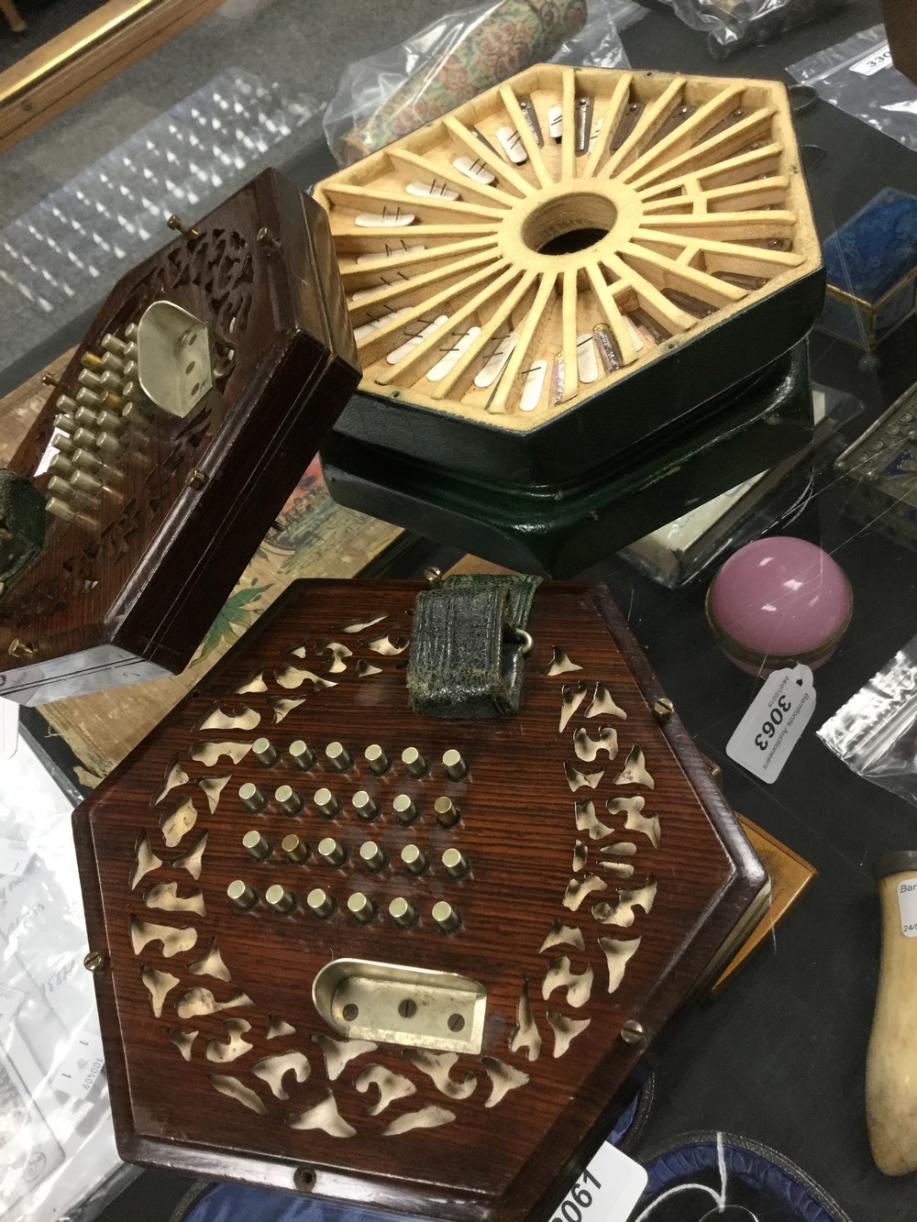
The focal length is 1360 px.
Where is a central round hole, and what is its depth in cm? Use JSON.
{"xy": [568, 224], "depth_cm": 45.6}
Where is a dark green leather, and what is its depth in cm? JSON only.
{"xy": [469, 645], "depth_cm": 38.4}
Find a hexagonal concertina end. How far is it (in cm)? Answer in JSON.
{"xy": [572, 267], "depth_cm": 42.9}
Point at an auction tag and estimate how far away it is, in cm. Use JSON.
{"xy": [774, 722], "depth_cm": 43.8}
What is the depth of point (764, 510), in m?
0.49
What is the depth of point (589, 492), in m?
0.42
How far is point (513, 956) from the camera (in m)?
0.36
